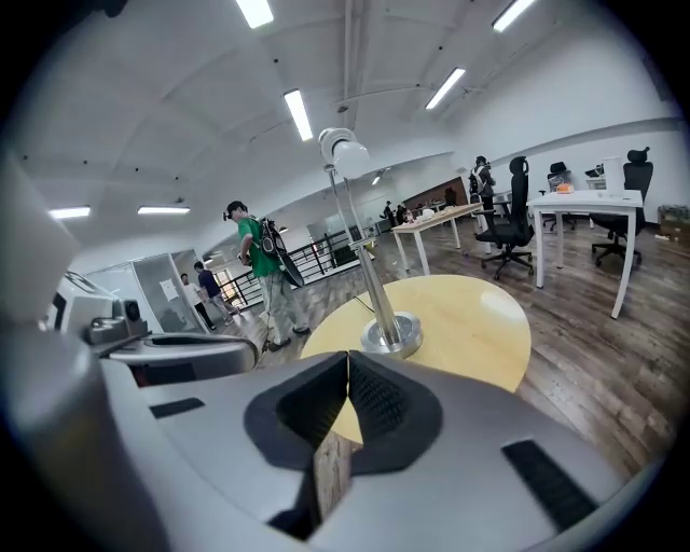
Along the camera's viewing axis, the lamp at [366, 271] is 33.7 cm out.
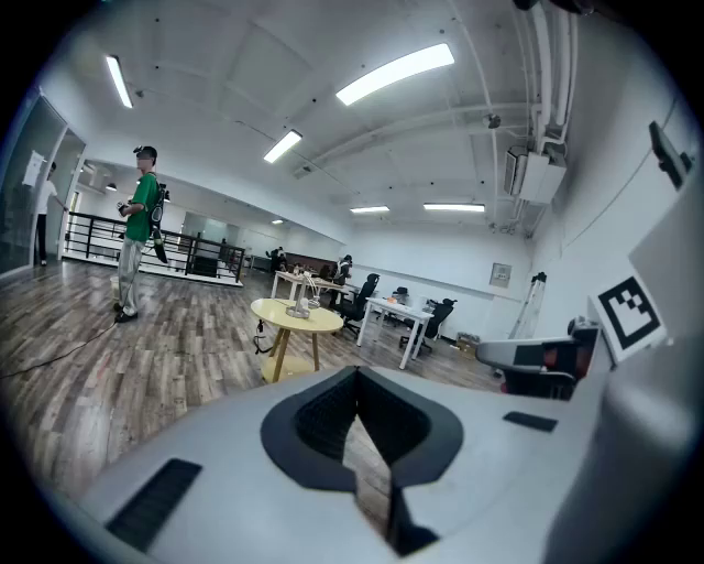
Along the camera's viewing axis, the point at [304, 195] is 463.9 cm out.
